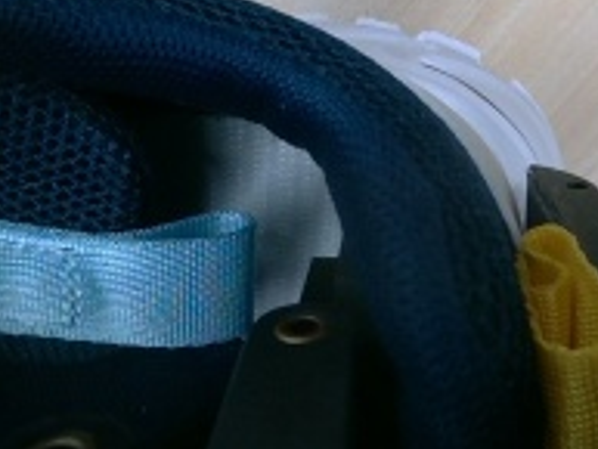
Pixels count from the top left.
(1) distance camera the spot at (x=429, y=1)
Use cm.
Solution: 19.7 cm
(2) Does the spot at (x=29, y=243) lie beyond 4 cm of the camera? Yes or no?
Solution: yes
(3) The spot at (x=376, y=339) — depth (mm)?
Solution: 76 mm
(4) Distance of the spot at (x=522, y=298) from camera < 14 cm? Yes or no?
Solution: yes
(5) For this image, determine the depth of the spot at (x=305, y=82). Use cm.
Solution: 8.0 cm
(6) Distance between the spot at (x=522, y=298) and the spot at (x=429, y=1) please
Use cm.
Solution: 14.6 cm
